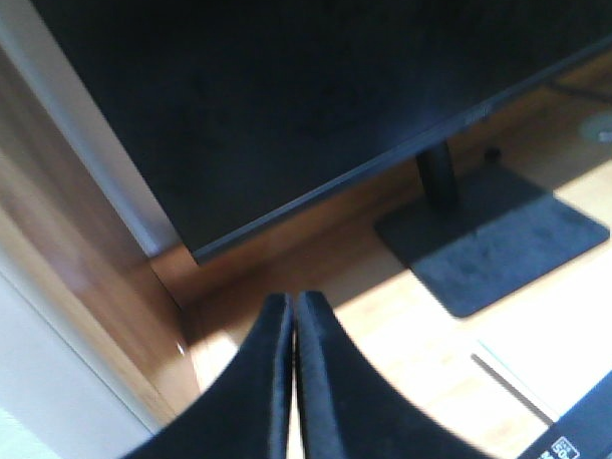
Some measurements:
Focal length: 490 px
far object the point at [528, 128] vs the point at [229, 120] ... The point at [528, 128].
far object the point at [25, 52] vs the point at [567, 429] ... The point at [25, 52].
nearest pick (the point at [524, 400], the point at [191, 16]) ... The point at [191, 16].
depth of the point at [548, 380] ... 38.9 centimetres.
